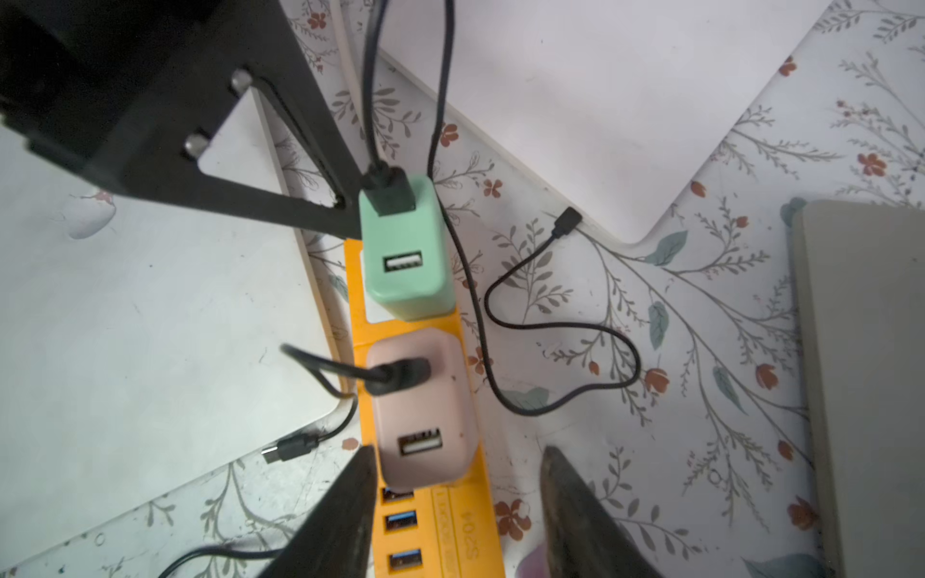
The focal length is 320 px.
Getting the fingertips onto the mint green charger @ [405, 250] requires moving 2 centimetres left, 5 centimetres up and 3 centimetres forward.
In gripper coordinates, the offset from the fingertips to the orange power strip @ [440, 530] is 1 centimetre left, 5 centimetres down and 1 centimetre forward.
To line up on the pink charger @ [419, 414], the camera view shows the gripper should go up.
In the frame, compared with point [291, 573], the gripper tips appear higher.
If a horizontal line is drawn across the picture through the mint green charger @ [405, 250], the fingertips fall below it.
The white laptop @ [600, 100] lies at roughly 19 centimetres from the camera.
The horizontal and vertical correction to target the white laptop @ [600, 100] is 8 centimetres right and 9 centimetres up.
